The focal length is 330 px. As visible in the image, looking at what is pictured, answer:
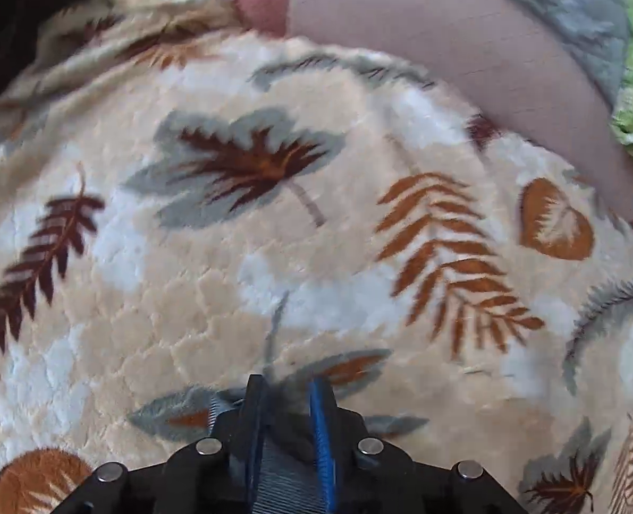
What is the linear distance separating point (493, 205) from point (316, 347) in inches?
7.87

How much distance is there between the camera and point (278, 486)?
12.9 centimetres

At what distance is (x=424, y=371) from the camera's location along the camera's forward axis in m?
0.185

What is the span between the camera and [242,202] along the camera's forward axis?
21.4 centimetres

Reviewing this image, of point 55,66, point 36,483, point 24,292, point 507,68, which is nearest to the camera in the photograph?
point 36,483

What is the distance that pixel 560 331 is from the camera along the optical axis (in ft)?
0.717

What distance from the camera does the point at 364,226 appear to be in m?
0.223

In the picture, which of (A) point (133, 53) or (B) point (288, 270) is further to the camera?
(A) point (133, 53)

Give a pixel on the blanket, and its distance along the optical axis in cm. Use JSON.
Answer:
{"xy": [227, 269], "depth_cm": 19.0}

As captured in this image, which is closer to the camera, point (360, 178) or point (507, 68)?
point (360, 178)

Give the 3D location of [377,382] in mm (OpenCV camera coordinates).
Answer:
(37, 72, 179)

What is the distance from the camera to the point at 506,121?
35.6 cm

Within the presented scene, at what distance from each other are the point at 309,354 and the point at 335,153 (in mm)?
155

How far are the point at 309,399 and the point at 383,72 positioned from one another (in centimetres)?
33.4

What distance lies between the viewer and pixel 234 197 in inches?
8.45

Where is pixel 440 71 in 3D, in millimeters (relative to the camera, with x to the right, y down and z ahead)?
(159, -237, 344)

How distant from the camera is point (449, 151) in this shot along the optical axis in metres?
0.275

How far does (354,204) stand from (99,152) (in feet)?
0.683
